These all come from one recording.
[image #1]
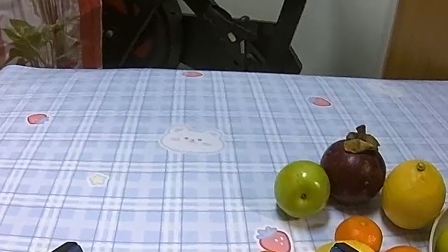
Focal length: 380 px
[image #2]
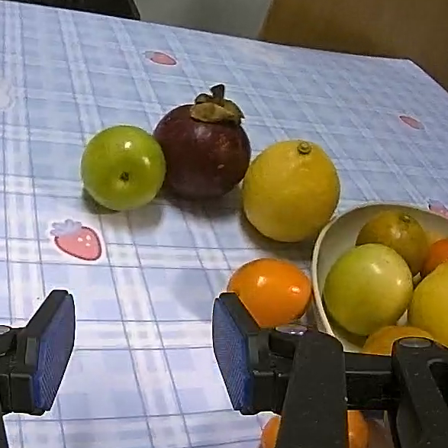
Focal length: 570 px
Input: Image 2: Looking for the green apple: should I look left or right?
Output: left
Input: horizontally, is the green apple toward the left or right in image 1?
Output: right
